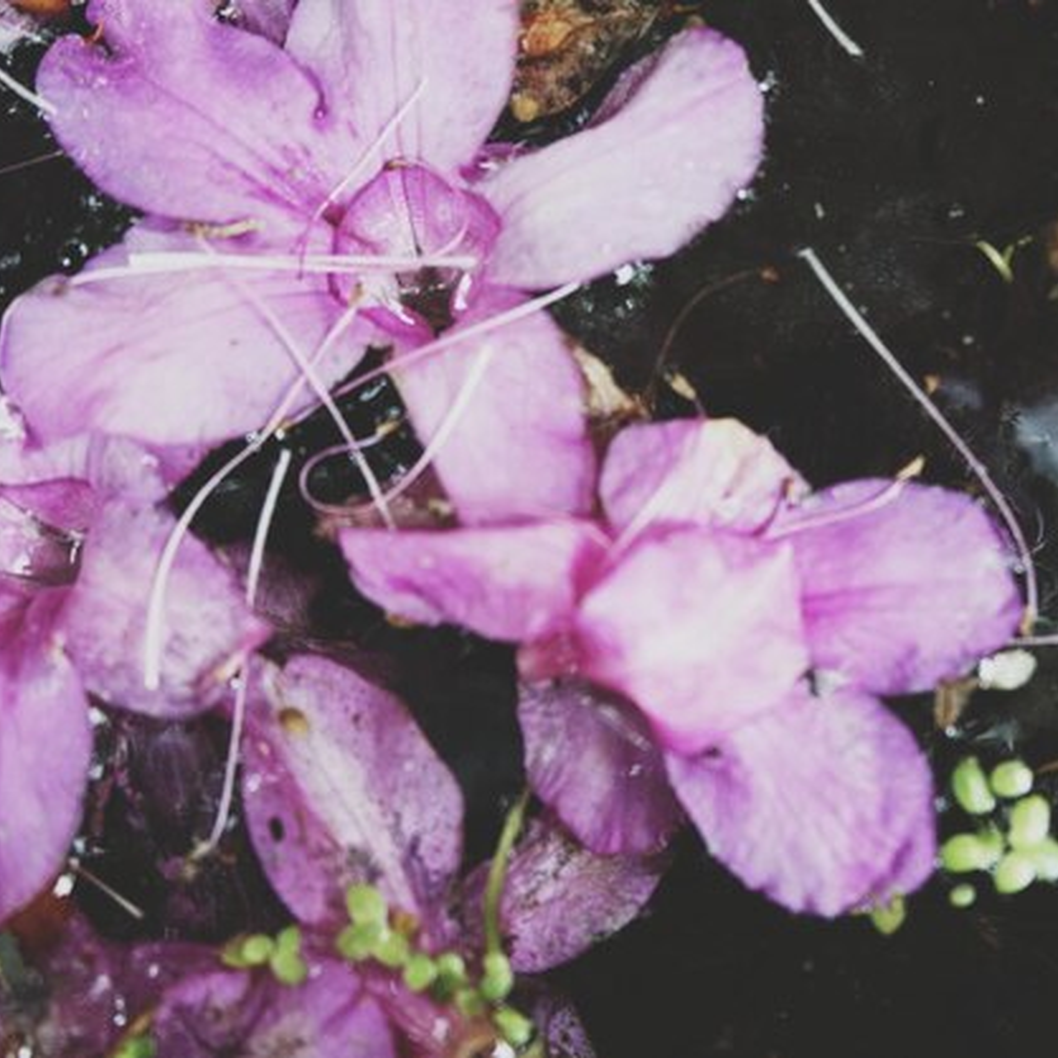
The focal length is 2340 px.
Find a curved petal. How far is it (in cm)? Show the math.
Pixel: (168, 346)
Opposite edges: (1, 359), (371, 331)
Apparent size = √((371 - 1)² + (359 - 331)²) = 371 px
Actual size ≈ 2.9 cm
Depth = focal length · actual size / apparent size = 2340 · 2.9 / 371 = 18.3 cm
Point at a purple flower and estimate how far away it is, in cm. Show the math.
Pixel: (726, 650)
Opposite edges: (341, 539), (960, 671)
Apparent size = √((960 - 341)² + (671 - 539)²) = 633 px
Actual size ≈ 4.7 cm
Depth = focal length · actual size / apparent size = 2340 · 4.7 / 633 = 17.4 cm
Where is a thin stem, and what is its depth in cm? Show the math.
Pixel: (940, 424)
Opposite edges: (810, 249), (1038, 610)
Apparent size = √((1038 - 810)² + (610 - 249)²) = 427 px
Actual size ≈ 3.6 cm
Depth = focal length · actual size / apparent size = 2340 · 3.6 / 427 = 19.7 cm
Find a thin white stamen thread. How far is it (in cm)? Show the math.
Pixel: (244, 663)
Opposite edges: (204, 856), (285, 450)
Apparent size = √((285 - 204)² + (856 - 450)²) = 414 px
Actual size ≈ 3.4 cm
Depth = focal length · actual size / apparent size = 2340 · 3.4 / 414 = 19.2 cm
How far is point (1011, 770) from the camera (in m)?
0.19
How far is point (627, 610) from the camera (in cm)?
16.6
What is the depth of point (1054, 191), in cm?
20.4
